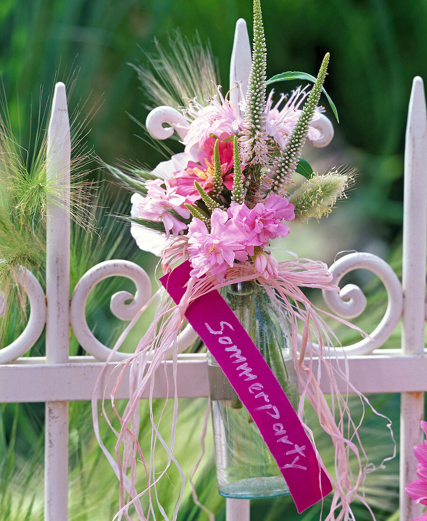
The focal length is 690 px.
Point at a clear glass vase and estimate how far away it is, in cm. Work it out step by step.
Position in the image: (233, 415)
Edges: (242, 498), (258, 285)
Apparent span = √((258 - 242)² + (498 - 285)²) = 214 px
True span ≈ 15.0 cm
Distance from the camera = focal length · true span / apparent span = 690 · 15.0 / 214 = 48.4 cm
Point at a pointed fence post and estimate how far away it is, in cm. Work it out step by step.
Position in the image: (240, 63)
Edges: (238, 109), (243, 19)
Apparent span = √((243 - 238)² + (109 - 19)²) = 90 px
True span ≈ 7.0 cm
Distance from the camera = focal length · true span / apparent span = 690 · 7.0 / 90 = 53.7 cm
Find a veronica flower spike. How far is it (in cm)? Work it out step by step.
Position in the image: (293, 142)
Edges: (263, 197), (328, 52)
Apparent span = √((328 - 263)² + (197 - 52)²) = 159 px
True span ≈ 10.4 cm
Distance from the camera = focal length · true span / apparent span = 690 · 10.4 / 159 = 45.1 cm
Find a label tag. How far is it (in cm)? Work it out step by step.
Position in the image: (254, 390)
Edges: (178, 266), (321, 498)
Apparent span = √((321 - 178)² + (498 - 266)²) = 273 px
True span ≈ 18.0 cm
Distance from the camera = focal length · true span / apparent span = 690 · 18.0 / 273 = 45.5 cm
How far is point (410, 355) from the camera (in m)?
0.551
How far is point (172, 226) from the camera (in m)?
0.456
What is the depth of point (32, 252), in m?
0.512
